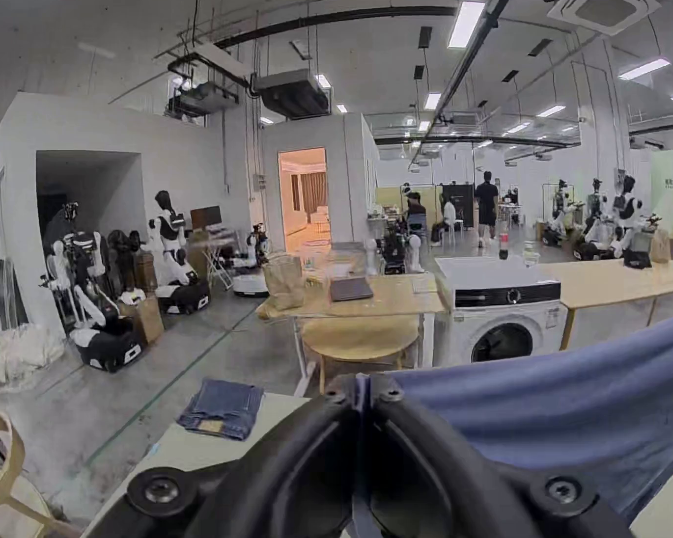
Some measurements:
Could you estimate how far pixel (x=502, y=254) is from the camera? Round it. It's about 155 cm away.
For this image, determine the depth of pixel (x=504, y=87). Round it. Looks like 683 cm.
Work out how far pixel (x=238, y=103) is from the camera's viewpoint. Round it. 507 cm or so.
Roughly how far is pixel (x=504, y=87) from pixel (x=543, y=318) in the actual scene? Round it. That's roughly 959 cm.
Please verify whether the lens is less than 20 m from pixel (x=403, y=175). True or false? True
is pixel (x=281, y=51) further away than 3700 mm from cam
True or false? True
